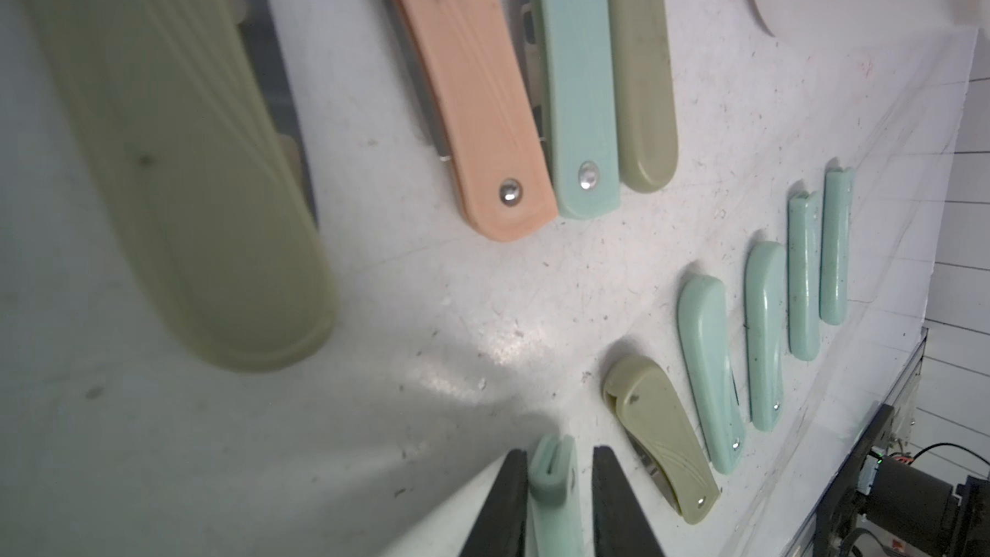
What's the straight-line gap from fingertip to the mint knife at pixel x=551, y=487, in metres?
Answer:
0.006 metres
